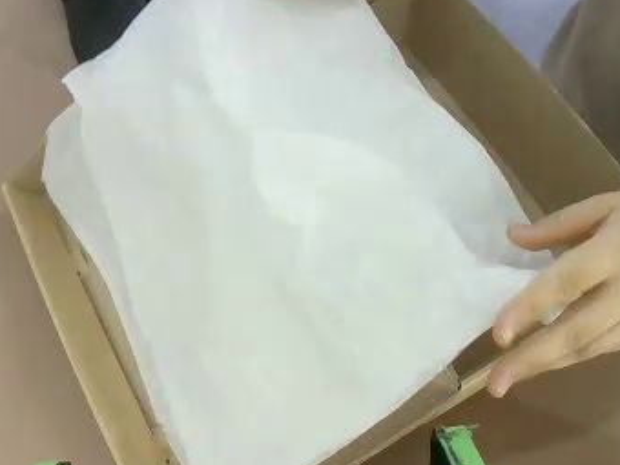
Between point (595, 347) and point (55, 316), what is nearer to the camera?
point (595, 347)

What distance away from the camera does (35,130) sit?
2.009 feet

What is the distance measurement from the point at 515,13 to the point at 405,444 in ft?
5.122

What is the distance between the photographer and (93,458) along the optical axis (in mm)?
463

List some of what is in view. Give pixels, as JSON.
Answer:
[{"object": "brown box", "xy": [113, 389]}]

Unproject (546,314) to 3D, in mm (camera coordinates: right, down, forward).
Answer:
(116, 39, 310)

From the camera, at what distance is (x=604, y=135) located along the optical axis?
56.1 centimetres

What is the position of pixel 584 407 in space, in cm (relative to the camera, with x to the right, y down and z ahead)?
(20.9, 13.0, 46.4)

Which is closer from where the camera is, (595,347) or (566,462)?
(595,347)

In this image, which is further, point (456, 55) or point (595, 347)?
point (456, 55)

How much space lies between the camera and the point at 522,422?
46.2 cm

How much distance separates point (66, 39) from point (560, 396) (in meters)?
0.595

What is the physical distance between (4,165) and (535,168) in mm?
490

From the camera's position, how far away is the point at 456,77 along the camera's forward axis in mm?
594

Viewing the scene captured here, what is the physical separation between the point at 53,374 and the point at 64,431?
1.92 inches

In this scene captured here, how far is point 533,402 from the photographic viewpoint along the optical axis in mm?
466

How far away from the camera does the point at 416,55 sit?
626 mm

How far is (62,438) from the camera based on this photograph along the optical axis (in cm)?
47.3
